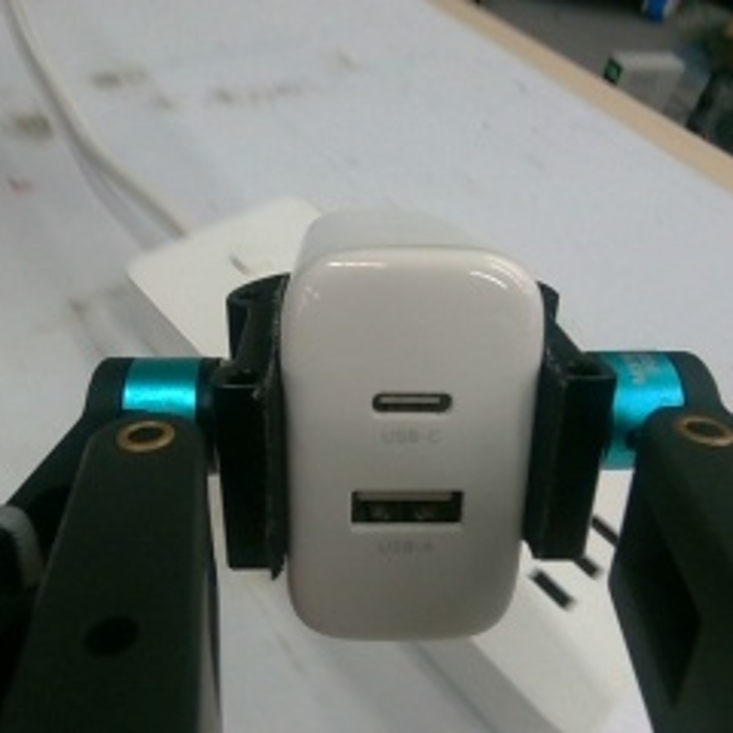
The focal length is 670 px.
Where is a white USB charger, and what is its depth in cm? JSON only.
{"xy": [407, 444], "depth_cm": 8.7}
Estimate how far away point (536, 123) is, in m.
0.423
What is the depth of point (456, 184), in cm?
36.5
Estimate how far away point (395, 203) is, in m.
0.348
